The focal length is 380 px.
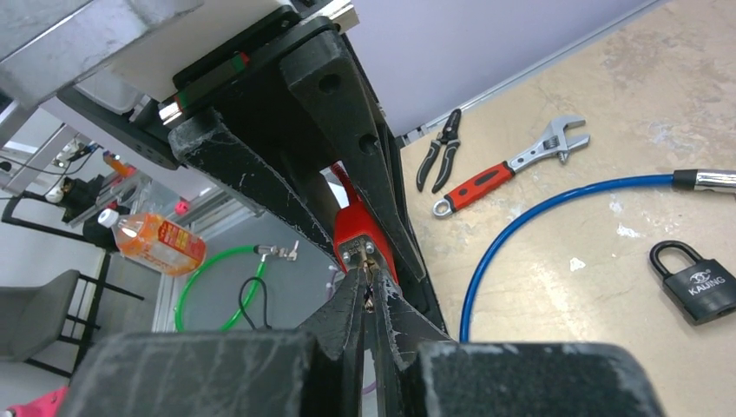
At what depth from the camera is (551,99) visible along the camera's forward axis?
23.81 inches

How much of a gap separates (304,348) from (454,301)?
0.505 meters

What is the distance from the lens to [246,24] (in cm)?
12.2

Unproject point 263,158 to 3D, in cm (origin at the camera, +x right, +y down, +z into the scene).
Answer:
(-4.2, -2.1, 14.3)

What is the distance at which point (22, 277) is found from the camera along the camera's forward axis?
2.196 m

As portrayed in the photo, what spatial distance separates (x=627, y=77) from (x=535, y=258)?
32.0 cm

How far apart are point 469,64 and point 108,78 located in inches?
22.19

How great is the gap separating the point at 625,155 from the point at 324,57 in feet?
1.708

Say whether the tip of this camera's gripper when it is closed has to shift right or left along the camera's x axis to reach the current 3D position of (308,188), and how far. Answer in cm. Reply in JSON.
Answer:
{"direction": "left", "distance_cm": 2.8}

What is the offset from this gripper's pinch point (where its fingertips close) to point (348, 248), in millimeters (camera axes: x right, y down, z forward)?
(-9, -12, 5)

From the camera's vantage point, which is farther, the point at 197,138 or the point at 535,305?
the point at 535,305

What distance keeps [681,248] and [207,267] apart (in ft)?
2.591

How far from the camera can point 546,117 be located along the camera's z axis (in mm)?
592

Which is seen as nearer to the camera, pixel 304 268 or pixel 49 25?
pixel 49 25

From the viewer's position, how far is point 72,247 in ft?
8.311

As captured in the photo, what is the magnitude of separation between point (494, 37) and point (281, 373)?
0.733m

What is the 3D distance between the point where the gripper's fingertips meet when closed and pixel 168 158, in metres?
0.337

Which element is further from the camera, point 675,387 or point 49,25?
point 675,387

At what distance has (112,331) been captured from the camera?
7.547 feet

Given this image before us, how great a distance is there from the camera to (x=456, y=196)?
22.80 inches

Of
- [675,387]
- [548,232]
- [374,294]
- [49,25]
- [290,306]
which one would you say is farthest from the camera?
[290,306]

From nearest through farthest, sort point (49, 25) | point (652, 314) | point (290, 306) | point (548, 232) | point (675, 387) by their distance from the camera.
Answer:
point (49, 25) → point (675, 387) → point (652, 314) → point (548, 232) → point (290, 306)

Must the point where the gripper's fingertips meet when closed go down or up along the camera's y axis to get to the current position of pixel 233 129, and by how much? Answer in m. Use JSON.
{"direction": "up", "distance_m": 0.056}

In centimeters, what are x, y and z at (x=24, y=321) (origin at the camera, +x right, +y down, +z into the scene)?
(-184.3, 56.5, 196.1)

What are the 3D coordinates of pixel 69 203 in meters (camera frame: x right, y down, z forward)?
(-1.105, -0.036, 1.345)

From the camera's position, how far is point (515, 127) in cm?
61.1

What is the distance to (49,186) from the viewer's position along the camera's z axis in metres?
1.313
